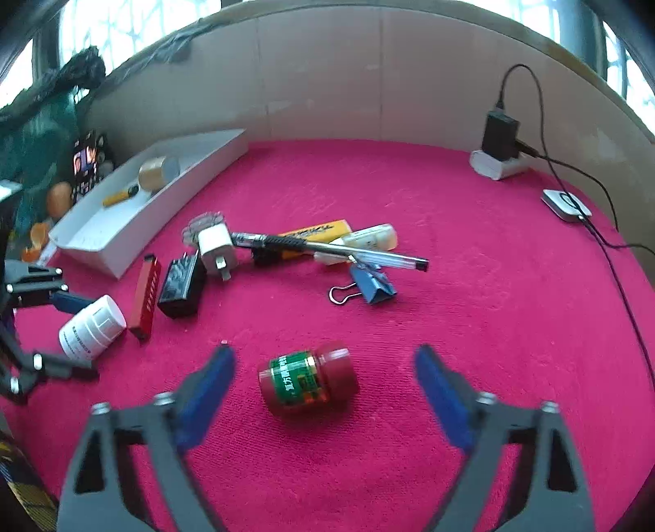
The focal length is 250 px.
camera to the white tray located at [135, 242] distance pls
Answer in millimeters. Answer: 205mm.
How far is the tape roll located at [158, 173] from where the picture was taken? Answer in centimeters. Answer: 27.1cm.
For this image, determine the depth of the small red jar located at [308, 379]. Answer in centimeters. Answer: 10.4cm.
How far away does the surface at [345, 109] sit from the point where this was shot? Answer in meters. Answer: 0.347m.
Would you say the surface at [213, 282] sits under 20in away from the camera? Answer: Yes.
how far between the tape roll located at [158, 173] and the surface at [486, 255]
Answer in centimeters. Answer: 39.9cm.
